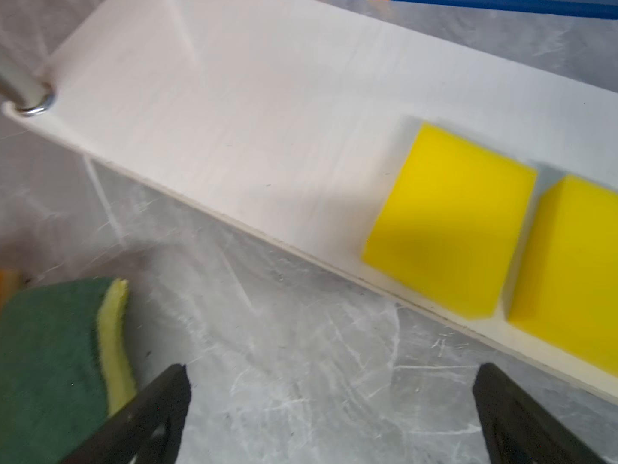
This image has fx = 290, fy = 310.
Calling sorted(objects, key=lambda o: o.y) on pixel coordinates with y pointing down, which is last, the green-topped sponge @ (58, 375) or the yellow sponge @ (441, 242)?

the green-topped sponge

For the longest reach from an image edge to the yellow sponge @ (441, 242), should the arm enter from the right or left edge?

left

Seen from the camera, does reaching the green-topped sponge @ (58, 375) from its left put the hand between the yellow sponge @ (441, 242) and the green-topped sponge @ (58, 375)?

no

